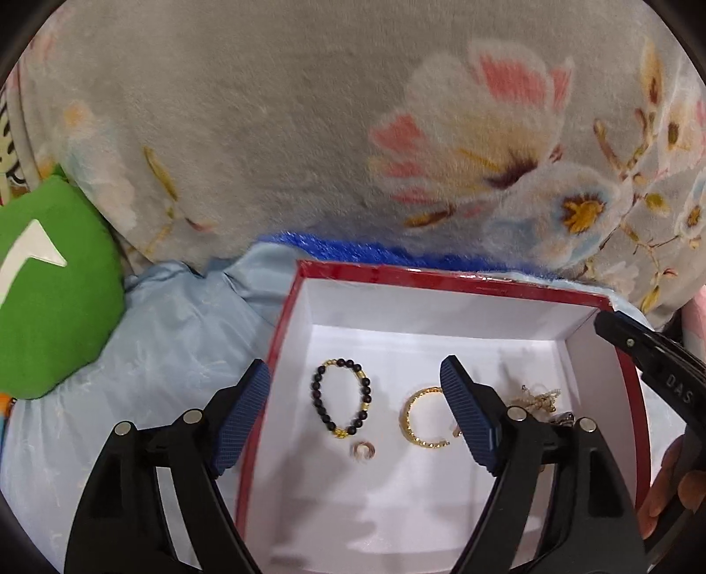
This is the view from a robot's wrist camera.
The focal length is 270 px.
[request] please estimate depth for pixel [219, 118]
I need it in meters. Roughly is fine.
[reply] Maybe 0.18 m.
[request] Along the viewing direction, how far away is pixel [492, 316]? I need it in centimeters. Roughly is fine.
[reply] Approximately 24 cm.
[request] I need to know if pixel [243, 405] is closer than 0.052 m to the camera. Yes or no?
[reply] No.
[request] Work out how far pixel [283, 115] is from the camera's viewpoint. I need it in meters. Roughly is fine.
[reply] Somewhere near 0.19 m.
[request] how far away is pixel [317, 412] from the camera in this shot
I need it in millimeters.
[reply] Roughly 217 mm from the viewpoint.
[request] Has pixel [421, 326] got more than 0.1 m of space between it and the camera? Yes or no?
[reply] Yes.
